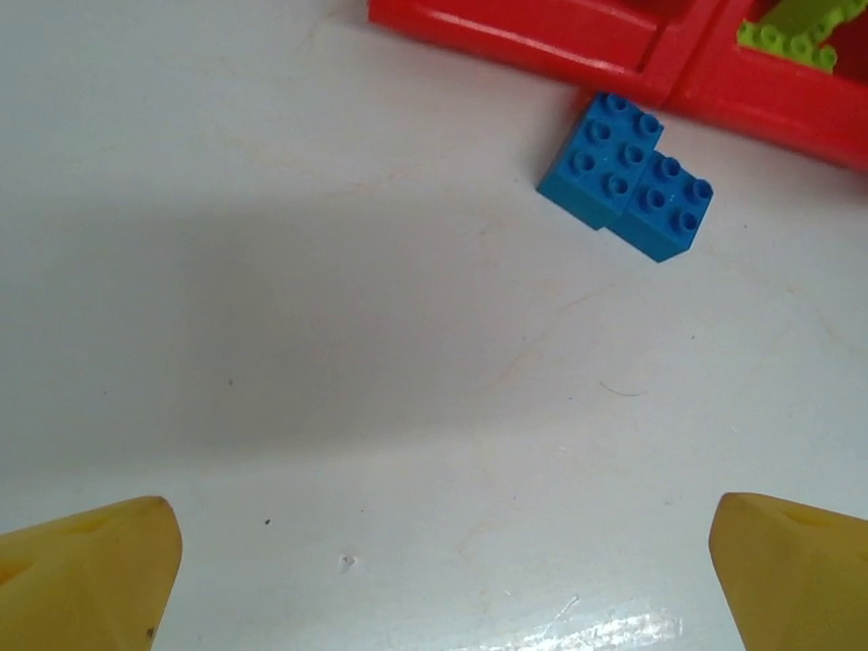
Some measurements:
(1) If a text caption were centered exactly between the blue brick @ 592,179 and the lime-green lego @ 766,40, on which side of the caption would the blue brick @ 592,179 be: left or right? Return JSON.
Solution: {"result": "left"}
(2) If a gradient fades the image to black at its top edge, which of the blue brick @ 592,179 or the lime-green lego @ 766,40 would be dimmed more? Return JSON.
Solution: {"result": "the lime-green lego"}
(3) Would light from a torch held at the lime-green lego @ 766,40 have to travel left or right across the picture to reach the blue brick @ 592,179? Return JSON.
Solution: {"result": "left"}
